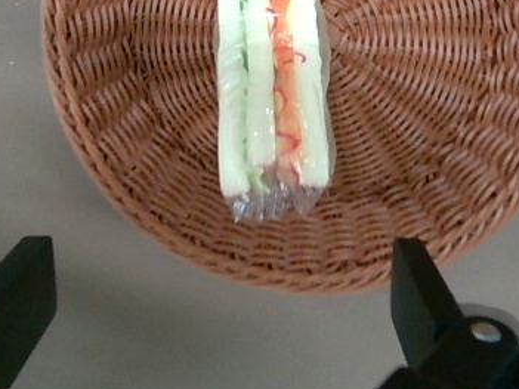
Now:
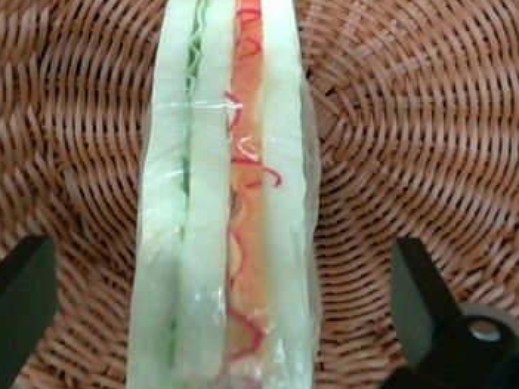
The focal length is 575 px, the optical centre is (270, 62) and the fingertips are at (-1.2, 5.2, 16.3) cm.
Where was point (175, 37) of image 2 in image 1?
out of view
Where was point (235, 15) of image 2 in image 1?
out of view
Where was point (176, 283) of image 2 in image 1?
[244, 118]
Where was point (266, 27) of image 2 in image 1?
out of view
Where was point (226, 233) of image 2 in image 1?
[272, 91]
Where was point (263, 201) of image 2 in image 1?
[295, 70]
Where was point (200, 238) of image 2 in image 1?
[257, 93]
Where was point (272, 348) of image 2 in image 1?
[304, 148]
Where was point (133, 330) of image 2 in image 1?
[221, 143]
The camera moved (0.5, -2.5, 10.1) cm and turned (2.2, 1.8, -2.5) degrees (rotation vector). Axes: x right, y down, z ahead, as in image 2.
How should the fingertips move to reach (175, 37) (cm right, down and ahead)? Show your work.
Match in image 1: out of view, so can't triangulate
Estimated depth ~ 19.5 cm
Right of the camera = (x - centre x) * depth / focal length = (175 - 270) * 19.5 / 575 = -3.2 cm
Down from the camera = (y - centre y) * depth / focal length = (37 - 62) * 19.5 / 575 = -0.8 cm
From the fingertips = (right, down, depth) - fingertips = (-3.2, -0.8, 19.5) - (-1.2, 5.2, 16.3) = (-2.0, -6.0, 3.2) cm
Between the fingers? no
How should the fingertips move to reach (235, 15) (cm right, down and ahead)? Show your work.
Match in image 1: out of view, so can't triangulate
Estimated depth ~ 19.5 cm
Right of the camera = (x - centre x) * depth / focal length = (235 - 270) * 19.5 / 575 = -1.2 cm
Down from the camera = (y - centre y) * depth / focal length = (15 - 62) * 19.5 / 575 = -1.6 cm
From the fingertips = (right, down, depth) - fingertips = (-1.2, -1.6, 19.5) - (-1.2, 5.2, 16.3) = (0.0, -6.8, 3.2) cm
Between the fingers? no
